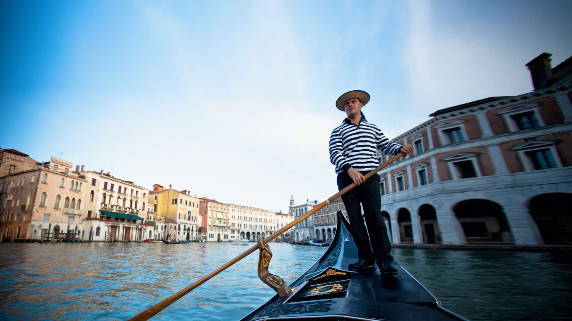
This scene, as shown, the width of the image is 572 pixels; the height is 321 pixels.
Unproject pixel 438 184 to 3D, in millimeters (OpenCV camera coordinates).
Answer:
(8093, 1265, 12797)

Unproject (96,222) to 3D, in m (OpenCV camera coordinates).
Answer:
(-18.18, 5.91, 23.06)

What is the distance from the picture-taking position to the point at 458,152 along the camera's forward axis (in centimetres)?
1258

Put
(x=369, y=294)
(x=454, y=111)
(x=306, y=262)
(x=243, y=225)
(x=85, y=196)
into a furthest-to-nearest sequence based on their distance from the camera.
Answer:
(x=243, y=225), (x=85, y=196), (x=454, y=111), (x=306, y=262), (x=369, y=294)

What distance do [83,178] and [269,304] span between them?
29.9 metres

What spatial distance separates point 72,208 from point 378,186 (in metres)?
29.0

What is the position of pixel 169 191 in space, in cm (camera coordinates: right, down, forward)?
(-1742, 461, 3606)

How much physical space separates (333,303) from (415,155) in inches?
619

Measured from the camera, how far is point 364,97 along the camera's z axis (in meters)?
2.41

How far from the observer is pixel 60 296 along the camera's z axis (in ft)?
8.29

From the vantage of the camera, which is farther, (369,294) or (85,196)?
(85,196)

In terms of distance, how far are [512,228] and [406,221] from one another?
20.6 feet

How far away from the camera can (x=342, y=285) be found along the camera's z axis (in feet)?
4.81

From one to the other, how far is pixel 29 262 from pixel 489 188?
1645 centimetres

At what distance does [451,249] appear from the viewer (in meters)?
11.2

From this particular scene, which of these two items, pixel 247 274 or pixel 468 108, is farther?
pixel 468 108

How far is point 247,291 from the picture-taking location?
2.95 m

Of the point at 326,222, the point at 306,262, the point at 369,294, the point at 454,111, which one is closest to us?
the point at 369,294

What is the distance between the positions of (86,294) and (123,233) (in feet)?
96.6

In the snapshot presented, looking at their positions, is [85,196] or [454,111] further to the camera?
[85,196]

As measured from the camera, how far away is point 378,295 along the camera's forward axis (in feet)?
4.04

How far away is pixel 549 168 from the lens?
10.3 m

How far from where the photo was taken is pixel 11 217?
68.5ft
